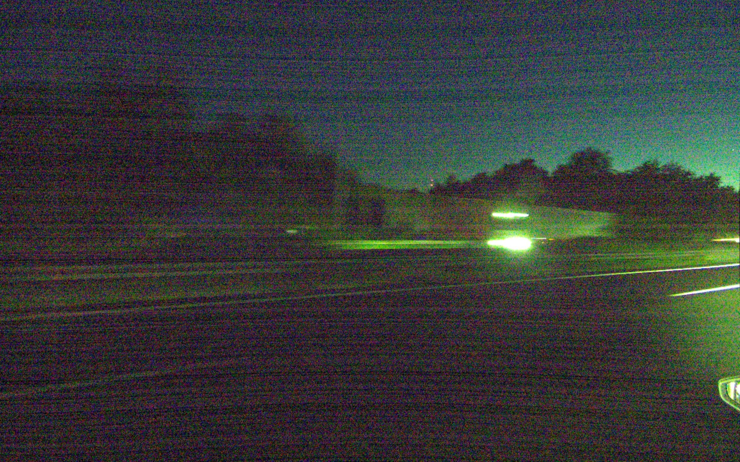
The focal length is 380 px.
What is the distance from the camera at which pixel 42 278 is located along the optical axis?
26.9 feet

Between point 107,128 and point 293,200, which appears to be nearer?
point 107,128

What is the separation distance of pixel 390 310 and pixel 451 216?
4135 centimetres

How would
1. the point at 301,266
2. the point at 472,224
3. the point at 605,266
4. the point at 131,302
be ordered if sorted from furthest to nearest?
1. the point at 472,224
2. the point at 605,266
3. the point at 301,266
4. the point at 131,302

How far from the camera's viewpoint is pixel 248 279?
32.5 ft

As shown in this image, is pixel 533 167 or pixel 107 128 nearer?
pixel 107 128

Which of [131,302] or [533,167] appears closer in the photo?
[131,302]

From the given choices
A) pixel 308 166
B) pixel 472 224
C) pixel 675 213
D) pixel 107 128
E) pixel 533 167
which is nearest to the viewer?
pixel 107 128

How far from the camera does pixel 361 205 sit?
133 feet

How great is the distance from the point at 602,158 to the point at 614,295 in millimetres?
68307

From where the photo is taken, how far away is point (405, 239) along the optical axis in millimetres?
36463

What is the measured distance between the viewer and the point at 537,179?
6334cm

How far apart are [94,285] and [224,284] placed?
2616 millimetres

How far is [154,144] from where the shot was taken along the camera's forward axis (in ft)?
99.4

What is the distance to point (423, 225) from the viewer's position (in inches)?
1783

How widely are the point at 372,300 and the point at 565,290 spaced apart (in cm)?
567

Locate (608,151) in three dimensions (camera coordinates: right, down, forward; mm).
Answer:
(41930, -14146, 67429)

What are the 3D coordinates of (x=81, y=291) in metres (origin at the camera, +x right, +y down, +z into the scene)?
(-6.08, 1.16, 7.93)

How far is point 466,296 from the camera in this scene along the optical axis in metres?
9.38

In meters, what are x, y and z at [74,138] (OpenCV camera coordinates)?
(-21.76, -6.71, 27.68)

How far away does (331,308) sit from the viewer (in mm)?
7639

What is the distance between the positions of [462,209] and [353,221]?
15993 millimetres

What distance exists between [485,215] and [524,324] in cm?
4630
